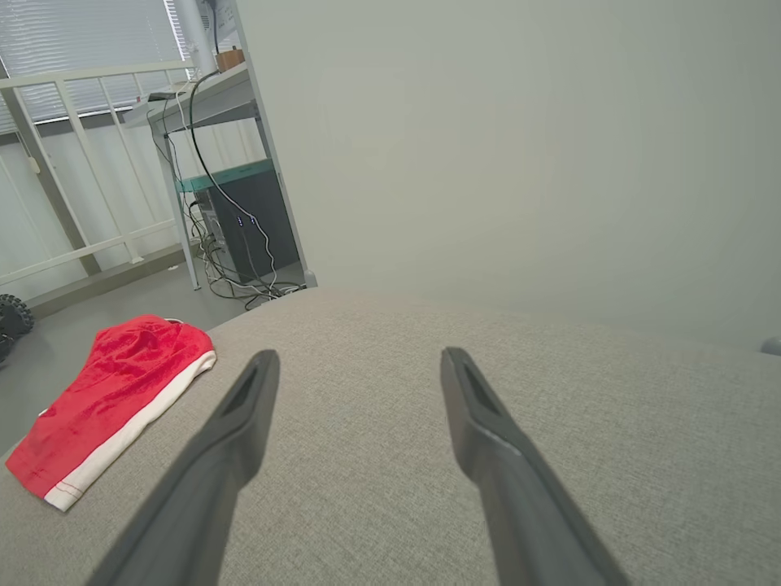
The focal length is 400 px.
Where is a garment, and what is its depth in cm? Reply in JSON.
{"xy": [150, 356], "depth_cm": 45.5}
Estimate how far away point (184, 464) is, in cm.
7.0
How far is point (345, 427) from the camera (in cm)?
30.0
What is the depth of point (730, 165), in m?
0.463
